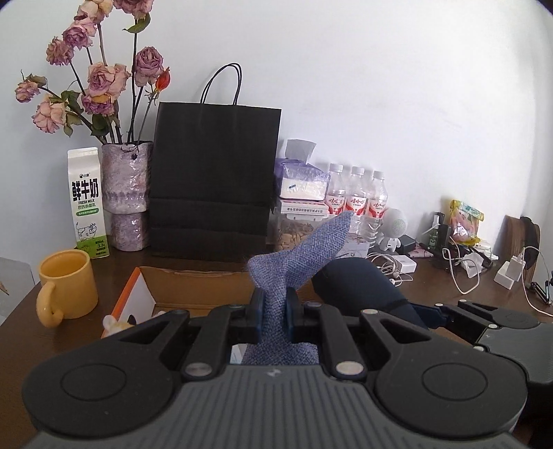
Is the blue-grey woven cloth at x=301, y=255 farther from the camera than the spot at pixel x=226, y=92? Yes or no?
=> No
Is the open cardboard box at x=194, y=286 farther from the camera than the spot at pixel x=271, y=281? Yes or no?
=> Yes
Is the spot at pixel x=451, y=370 farther from the camera than the spot at pixel x=159, y=74? Yes or no?
=> No
What distance separates the spot at pixel x=76, y=166 from the camera in mm?
=> 386 mm
Estimate how far from the lens the spot at pixel x=205, y=137 is. Answer in mm.
=> 478 mm
Given 1000 mm, is the spot at pixel x=89, y=236 nearer the camera than that? Yes or no?
=> Yes
